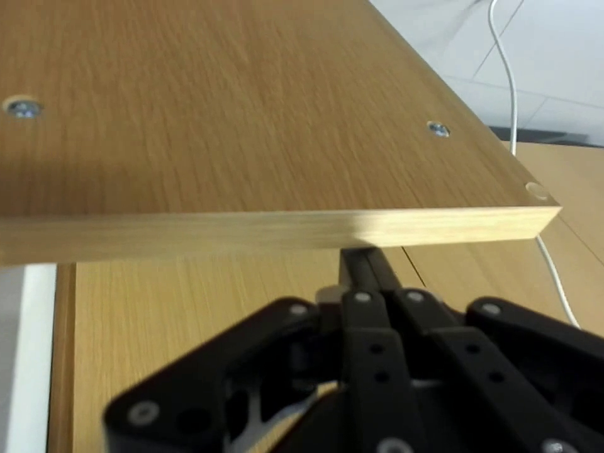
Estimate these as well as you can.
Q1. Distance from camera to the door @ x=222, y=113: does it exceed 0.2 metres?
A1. no

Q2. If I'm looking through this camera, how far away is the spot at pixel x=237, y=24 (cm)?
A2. Approximately 22.3 centimetres.

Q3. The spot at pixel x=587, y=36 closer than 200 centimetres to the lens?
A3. yes

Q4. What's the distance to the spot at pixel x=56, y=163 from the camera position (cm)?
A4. Maybe 12.9 centimetres.

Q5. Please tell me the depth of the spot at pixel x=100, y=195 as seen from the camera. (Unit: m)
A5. Depth: 0.125 metres.

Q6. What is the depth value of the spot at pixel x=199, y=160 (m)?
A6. I'd estimate 0.148 metres.

